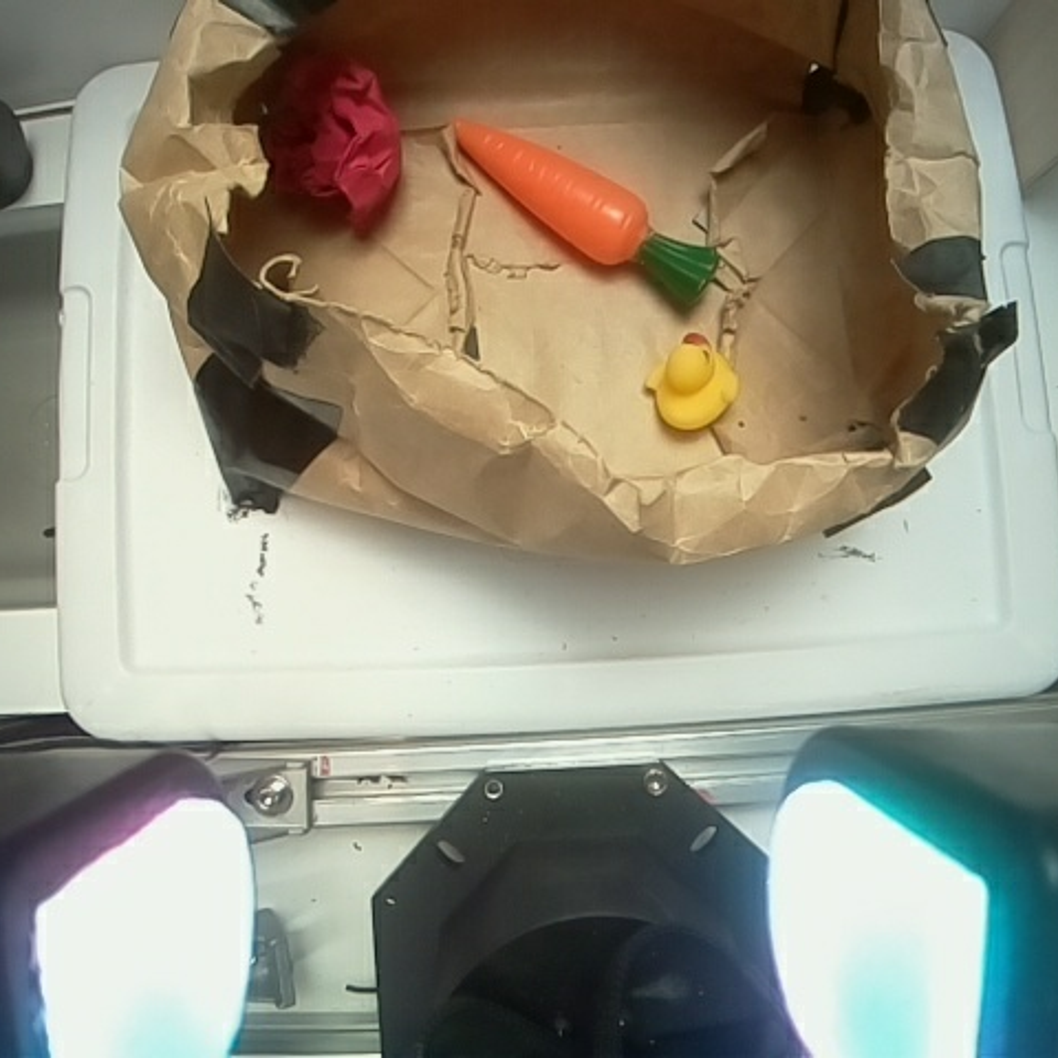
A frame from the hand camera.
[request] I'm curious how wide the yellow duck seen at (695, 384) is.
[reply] 32 mm
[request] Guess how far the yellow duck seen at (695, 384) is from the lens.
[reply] 278 mm
